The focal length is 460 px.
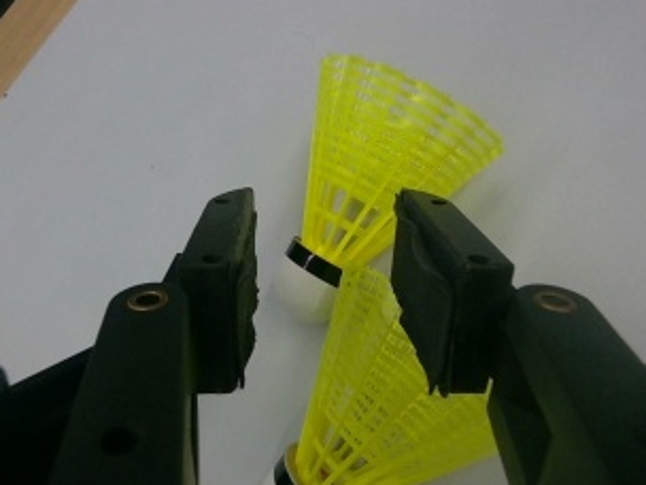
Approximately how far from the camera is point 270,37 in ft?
0.73

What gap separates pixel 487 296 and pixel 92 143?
8.58 inches

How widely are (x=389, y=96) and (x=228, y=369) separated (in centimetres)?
8.4

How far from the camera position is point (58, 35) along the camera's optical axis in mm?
270

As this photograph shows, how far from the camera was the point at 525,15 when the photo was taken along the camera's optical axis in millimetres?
190

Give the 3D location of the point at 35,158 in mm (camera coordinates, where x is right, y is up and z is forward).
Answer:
(-155, 45, 238)

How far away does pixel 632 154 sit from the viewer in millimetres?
161

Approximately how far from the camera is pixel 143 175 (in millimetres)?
214

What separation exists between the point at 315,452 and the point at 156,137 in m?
0.17

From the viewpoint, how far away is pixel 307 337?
0.17 meters

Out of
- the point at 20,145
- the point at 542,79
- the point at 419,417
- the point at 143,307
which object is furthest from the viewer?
the point at 20,145

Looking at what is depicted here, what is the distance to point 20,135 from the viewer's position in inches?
9.74

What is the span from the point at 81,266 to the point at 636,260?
21.5cm

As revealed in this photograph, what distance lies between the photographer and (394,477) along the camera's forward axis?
113 mm

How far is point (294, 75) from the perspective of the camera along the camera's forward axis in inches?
8.28

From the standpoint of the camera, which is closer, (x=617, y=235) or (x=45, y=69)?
(x=617, y=235)

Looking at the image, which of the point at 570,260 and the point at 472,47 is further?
the point at 472,47

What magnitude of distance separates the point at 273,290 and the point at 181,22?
0.532 ft

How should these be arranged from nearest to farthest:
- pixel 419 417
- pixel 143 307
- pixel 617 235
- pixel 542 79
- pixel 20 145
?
pixel 143 307
pixel 419 417
pixel 617 235
pixel 542 79
pixel 20 145

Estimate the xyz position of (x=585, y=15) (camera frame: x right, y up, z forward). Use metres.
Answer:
(0.101, 0.087, 0.183)

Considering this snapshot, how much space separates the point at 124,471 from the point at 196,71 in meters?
0.22

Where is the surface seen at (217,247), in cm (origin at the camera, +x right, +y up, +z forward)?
(-2.0, -0.1, 8.5)
